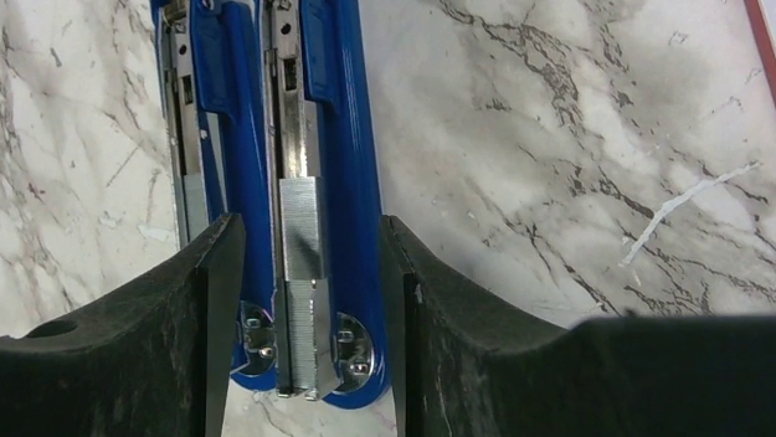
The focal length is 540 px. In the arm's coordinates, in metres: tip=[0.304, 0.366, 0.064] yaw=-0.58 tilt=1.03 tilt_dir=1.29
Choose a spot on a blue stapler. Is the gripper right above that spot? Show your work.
Blue stapler: at (312, 324)
Going straight down, the gripper lands at: (363, 221)
Error right in the picture: about -0.009 m
Error up in the picture: about -0.031 m
Picture right, in the arm's axes = (cos(yaw), sin(yaw)) = (cos(-0.58), sin(-0.58)) = (0.836, -0.548)
Picture up, in the arm's axes = (-sin(yaw), cos(yaw)) = (0.548, 0.836)
Move = error right * picture right + error up * picture up = -0.009 * (0.836, -0.548) + (-0.031) * (0.548, 0.836) = (-0.025, -0.021) m
Target = tip + move = (0.304, 0.366) + (-0.025, -0.021) = (0.279, 0.345) m
Length of the move = sqrt((-0.025)^2 + (-0.021)^2) = 0.033 m
Lined up (within 0.02 m)? 0.033 >= 0.02, so no
